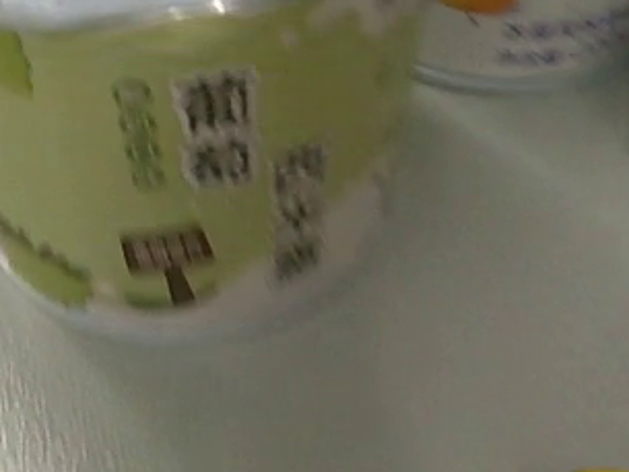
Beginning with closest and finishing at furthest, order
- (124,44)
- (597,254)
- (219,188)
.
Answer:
(124,44) < (219,188) < (597,254)

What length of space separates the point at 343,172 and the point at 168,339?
3.8 cm

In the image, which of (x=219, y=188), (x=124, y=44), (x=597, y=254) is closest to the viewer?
(x=124, y=44)

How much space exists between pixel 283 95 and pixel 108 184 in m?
0.023

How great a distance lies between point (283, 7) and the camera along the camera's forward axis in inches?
3.01

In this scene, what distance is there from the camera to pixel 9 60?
76mm

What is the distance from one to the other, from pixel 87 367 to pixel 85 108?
4.9 centimetres

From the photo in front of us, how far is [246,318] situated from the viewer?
121 millimetres

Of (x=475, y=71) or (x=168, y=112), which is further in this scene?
(x=475, y=71)

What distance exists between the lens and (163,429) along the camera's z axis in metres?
0.111

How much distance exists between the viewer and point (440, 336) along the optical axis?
12.1 cm

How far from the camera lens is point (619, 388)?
0.117 metres

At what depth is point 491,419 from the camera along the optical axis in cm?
11.4

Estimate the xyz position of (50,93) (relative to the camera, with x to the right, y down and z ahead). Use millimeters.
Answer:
(-27, -14, 79)

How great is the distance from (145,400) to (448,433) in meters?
0.042

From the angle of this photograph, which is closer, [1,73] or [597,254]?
[1,73]

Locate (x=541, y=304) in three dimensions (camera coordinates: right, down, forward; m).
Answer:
(0.033, 0.010, 0.125)

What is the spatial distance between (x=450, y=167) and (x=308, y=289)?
36 millimetres

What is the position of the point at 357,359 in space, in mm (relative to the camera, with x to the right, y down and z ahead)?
(6, 18, 118)

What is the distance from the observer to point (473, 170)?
14.1 cm

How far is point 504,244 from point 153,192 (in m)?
0.062

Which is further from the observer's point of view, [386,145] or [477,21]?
[477,21]

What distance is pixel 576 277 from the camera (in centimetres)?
12.8
